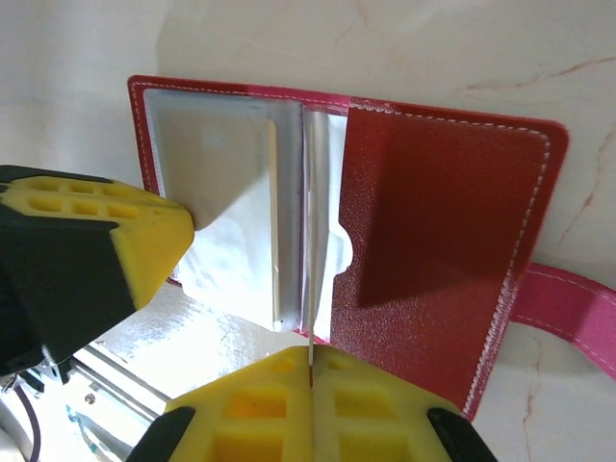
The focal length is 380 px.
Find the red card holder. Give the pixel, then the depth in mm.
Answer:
(444, 241), 115 mm

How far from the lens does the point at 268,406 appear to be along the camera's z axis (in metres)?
0.072

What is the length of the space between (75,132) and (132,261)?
0.113 m

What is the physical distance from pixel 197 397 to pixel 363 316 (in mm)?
86

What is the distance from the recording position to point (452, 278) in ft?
0.388

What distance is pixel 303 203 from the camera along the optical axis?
139 millimetres

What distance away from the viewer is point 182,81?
0.150 metres

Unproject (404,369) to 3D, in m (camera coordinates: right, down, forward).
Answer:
(0.037, 0.051, 0.140)

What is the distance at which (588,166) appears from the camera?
0.317ft

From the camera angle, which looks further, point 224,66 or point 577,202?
point 224,66

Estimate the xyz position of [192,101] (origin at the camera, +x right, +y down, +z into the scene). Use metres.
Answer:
(-0.042, -0.048, 0.139)

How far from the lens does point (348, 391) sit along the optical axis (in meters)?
0.071

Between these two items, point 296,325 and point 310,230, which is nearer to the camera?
point 310,230

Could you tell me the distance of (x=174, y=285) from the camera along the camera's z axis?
0.206 m

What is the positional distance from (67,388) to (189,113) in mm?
334

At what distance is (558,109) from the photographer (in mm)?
95

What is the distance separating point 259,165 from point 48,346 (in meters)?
0.097

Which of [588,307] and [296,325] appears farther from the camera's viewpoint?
[296,325]
